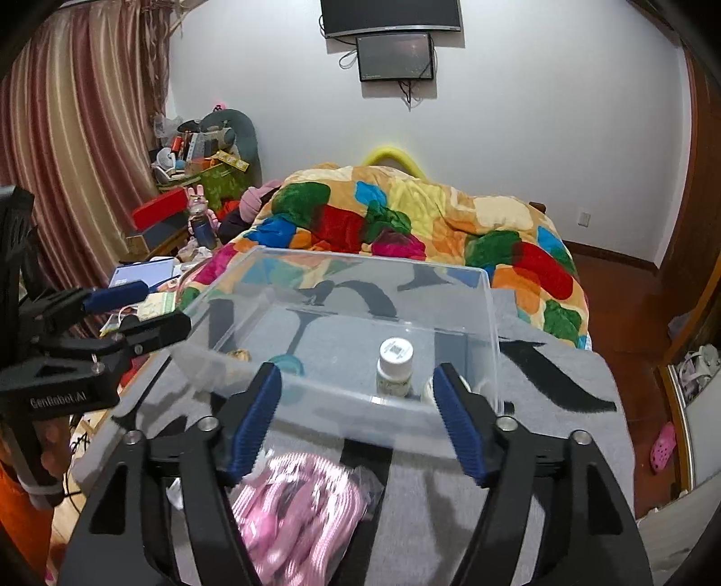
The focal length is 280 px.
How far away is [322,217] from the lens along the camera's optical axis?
0.684m

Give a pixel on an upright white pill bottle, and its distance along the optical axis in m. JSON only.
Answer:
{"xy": [394, 367], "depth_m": 0.198}

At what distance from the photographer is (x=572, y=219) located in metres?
1.335

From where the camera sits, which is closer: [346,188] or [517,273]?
[517,273]

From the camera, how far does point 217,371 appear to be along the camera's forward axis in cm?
18.8

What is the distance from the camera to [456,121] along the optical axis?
122.9 cm

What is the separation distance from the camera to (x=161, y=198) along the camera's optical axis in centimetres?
94.1

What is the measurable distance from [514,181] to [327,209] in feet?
4.281

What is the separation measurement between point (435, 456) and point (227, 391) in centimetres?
17.8

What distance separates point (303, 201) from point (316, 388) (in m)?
0.614

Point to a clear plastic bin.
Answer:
(490, 316)

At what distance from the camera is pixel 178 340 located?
0.134 m

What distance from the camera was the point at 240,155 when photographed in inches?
58.64

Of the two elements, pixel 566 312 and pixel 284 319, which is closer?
pixel 284 319

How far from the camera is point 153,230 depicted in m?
0.940

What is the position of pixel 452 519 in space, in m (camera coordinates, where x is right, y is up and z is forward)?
(0.067, -0.149, 0.136)

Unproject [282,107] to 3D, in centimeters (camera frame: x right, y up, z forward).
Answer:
(-44.4, 118.9, 139.1)

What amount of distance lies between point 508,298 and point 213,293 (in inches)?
17.79

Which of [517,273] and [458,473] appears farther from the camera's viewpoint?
[517,273]
